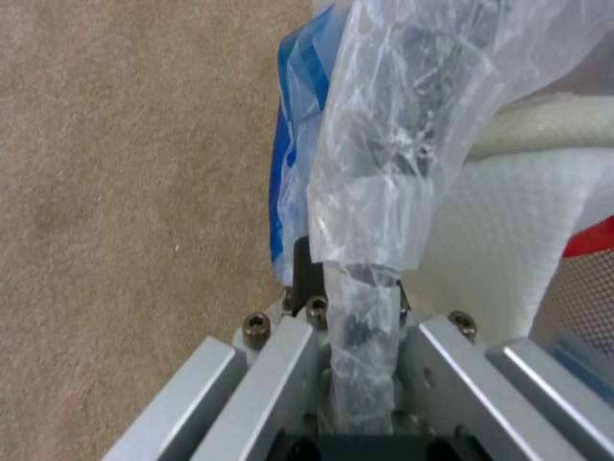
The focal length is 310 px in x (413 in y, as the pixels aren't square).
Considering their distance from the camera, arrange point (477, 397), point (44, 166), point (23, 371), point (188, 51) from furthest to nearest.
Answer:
point (188, 51)
point (44, 166)
point (23, 371)
point (477, 397)

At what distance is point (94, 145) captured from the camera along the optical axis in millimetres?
378

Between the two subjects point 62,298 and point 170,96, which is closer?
point 62,298

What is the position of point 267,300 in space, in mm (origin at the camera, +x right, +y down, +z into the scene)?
(-47, 63, 386)

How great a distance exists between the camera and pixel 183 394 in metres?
0.07

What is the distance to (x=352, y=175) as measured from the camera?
0.319ft

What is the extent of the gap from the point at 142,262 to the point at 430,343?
0.36 m

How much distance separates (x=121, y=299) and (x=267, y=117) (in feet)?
0.81

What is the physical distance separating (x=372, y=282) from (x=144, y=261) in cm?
34.4

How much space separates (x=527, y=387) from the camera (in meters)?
0.07

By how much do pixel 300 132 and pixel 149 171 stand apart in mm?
309

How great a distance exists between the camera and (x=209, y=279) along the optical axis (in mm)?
378

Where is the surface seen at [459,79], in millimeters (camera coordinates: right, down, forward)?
(45, -34, 91)

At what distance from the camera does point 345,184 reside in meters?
0.10

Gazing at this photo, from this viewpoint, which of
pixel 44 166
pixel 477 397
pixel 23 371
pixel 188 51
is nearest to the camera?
pixel 477 397

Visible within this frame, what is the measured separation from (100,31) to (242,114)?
7.87 inches

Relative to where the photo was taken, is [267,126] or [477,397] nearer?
[477,397]

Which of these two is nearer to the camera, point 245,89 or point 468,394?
point 468,394

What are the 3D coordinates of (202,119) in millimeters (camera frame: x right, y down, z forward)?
(-136, -111, 409)

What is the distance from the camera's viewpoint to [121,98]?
39.3 centimetres

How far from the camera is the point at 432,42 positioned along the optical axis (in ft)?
0.30

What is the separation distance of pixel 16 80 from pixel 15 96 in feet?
0.05

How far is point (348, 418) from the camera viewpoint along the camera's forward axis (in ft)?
0.31
